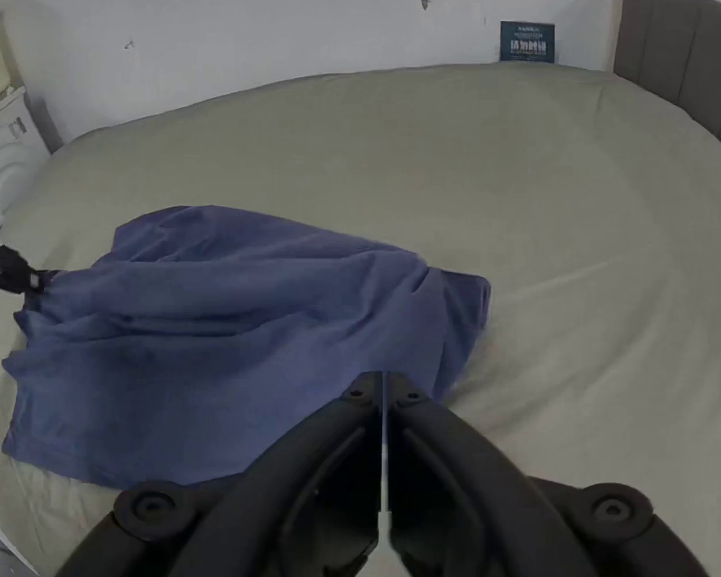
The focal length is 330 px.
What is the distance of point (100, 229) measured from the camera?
47.7cm

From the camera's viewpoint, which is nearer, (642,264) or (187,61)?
(642,264)

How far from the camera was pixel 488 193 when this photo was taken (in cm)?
37.5

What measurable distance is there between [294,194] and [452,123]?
0.301 m

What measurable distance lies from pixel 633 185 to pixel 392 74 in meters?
0.649

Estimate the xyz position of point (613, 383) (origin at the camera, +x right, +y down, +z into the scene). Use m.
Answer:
(0.208, 0.090, 0.218)

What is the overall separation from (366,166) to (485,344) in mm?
307

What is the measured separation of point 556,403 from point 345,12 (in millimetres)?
970

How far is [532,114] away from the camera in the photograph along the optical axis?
1.600ft

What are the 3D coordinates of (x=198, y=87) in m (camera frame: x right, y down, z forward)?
(-0.548, -0.621, 0.853)

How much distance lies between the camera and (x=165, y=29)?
0.695 meters

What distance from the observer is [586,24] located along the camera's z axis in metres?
0.588

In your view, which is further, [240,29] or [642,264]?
[240,29]

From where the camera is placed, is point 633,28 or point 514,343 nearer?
point 514,343

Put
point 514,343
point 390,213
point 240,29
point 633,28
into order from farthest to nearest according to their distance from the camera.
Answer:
1. point 240,29
2. point 633,28
3. point 390,213
4. point 514,343

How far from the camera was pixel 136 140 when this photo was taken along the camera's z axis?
2.427 feet

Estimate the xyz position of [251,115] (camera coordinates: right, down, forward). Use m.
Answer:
(-0.266, -0.395, 0.674)

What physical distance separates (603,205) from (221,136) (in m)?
0.712

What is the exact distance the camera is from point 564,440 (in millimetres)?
206

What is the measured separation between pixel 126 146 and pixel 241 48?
0.445 meters

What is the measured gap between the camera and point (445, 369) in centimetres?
23.4

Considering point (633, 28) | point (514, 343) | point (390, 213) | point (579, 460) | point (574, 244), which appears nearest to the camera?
point (579, 460)

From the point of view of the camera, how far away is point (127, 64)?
2.543 ft
